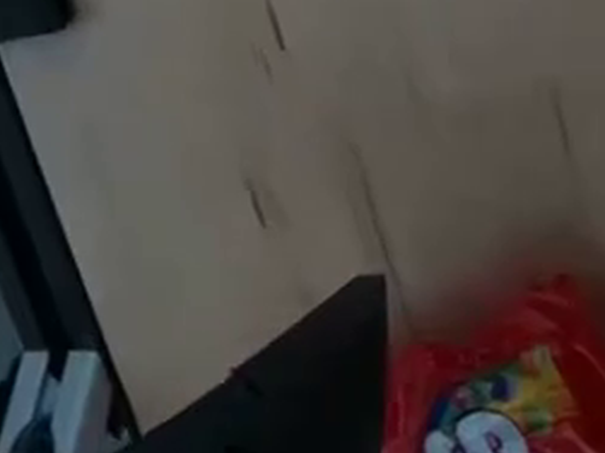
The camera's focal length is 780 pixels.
distance from camera to the spot at pixel (394, 230) (cm) = 11.2
measured depth of the spot at pixel (271, 256) (cm) = 12.4
the spot at pixel (555, 13) z-depth (cm) = 8.9
range to the spot at pixel (553, 312) (cm) = 10.2
the spot at pixel (410, 242) z-depth (cm) = 11.2
depth to the spot at pixel (468, 162) (cm) = 10.3
distance between the spot at pixel (468, 162) and the spot at pixel (567, 230) (cm) = 1.6
